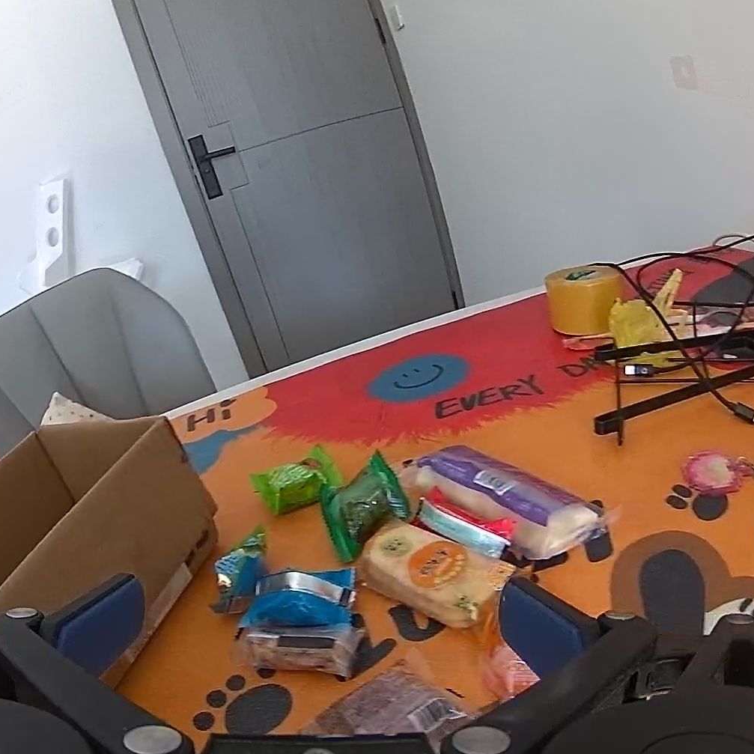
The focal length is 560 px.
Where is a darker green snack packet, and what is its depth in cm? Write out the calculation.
Pixel: (354, 511)
Opposite edges: (329, 531), (399, 481)
Apparent size = sqrt((399 - 329)**2 + (531 - 481)**2) = 86 px
True size ~ 5.2 cm
Depth = focal length * true size / apparent size = 560 * 5.2 / 86 = 33.9 cm
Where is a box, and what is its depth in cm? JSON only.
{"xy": [84, 504], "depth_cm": 27.6}
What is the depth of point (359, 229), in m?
1.928
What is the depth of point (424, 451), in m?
0.412
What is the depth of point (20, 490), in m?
0.393
